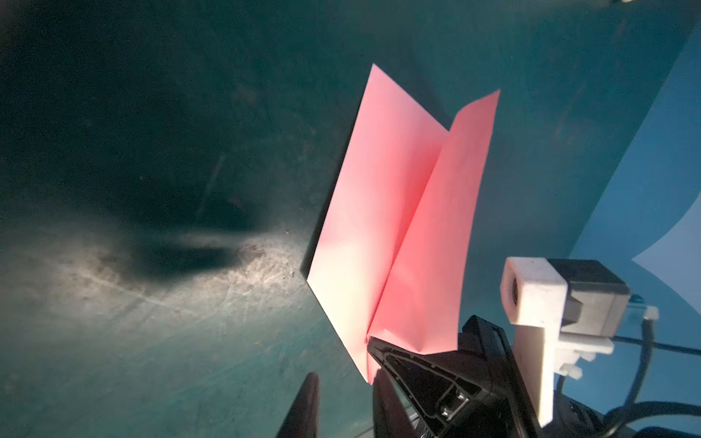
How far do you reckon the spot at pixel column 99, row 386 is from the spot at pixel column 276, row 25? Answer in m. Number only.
0.153
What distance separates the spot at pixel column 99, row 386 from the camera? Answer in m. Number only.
0.102
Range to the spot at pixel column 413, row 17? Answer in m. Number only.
0.117
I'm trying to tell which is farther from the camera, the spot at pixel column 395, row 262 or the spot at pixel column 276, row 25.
spot at pixel column 395, row 262
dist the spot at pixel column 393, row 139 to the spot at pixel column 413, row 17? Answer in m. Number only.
0.052
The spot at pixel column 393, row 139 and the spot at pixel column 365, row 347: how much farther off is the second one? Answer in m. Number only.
0.065
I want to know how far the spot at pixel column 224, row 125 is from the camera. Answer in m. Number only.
0.092
